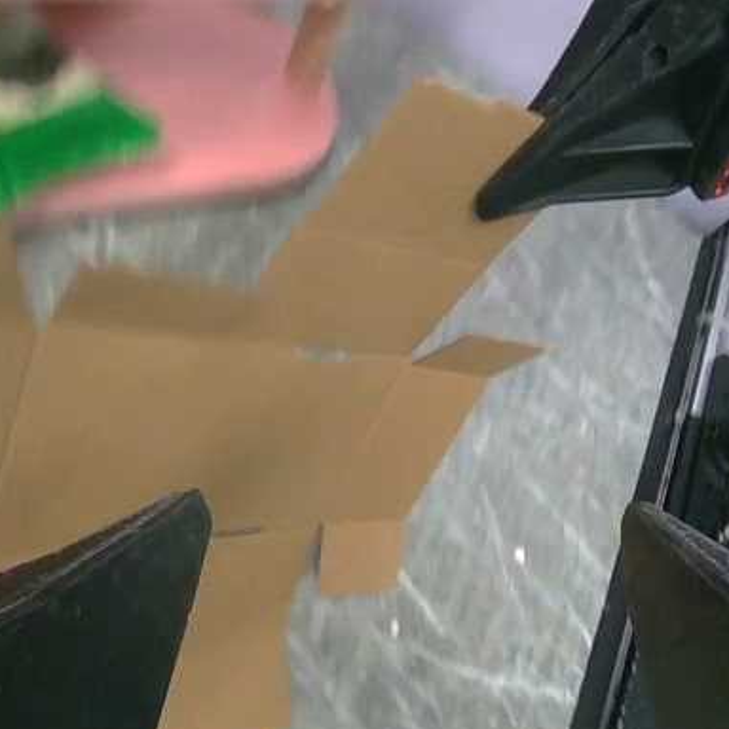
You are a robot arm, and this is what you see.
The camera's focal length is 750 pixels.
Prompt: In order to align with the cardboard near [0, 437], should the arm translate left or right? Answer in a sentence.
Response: Relative to the gripper, the cardboard near [0, 437] is on the left.

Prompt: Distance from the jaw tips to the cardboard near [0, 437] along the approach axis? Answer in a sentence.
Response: The axial distance from the jaws to the cardboard near [0, 437] is 73 millimeters.

